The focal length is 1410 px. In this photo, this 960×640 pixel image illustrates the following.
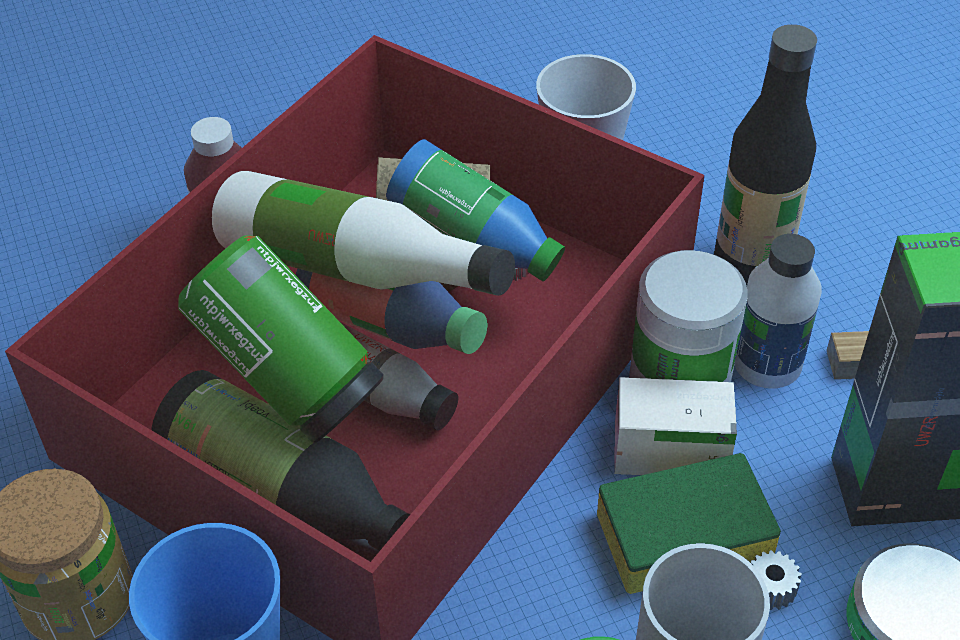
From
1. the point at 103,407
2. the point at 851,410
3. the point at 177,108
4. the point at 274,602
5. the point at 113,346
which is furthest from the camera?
the point at 177,108

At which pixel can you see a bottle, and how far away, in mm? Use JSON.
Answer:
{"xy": [352, 236], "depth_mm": 938}

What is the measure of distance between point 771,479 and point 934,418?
5.81 inches

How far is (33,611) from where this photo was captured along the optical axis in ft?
2.869

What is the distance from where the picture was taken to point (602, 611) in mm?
923

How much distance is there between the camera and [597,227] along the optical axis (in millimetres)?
1121

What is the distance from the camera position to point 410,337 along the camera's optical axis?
0.974 meters

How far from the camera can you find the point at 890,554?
909 mm

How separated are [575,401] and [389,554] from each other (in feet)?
0.743

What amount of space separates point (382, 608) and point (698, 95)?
620mm

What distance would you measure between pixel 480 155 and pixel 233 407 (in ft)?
1.075

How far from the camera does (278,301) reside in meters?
0.880

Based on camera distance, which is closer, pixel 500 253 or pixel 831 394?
pixel 500 253

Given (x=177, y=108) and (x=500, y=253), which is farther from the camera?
(x=177, y=108)

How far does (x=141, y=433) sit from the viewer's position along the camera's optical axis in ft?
2.866

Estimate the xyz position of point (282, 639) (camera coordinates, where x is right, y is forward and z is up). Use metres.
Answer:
(-0.128, 0.912, -0.207)

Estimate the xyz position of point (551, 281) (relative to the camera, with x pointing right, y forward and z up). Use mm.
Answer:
(57, 1114, 30)

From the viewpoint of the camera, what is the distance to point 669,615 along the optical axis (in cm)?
87.7
